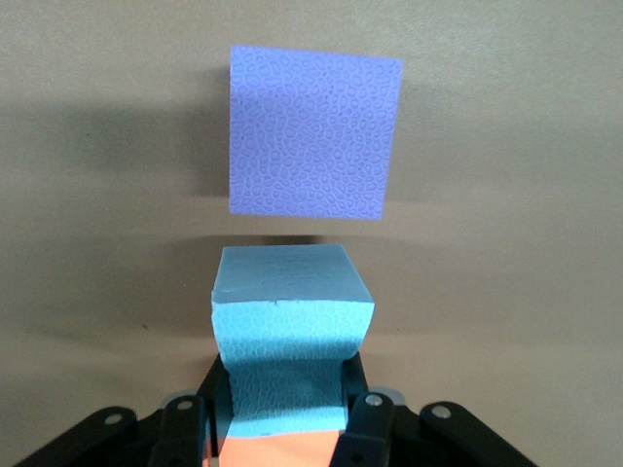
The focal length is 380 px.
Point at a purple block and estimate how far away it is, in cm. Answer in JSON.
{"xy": [312, 131], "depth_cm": 13.1}
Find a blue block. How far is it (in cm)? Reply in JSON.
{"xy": [287, 335], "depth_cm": 13.8}
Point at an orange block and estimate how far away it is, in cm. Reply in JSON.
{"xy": [276, 450], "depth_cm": 19.7}
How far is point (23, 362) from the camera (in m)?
0.227
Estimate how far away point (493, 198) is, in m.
0.212
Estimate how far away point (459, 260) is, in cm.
22.4
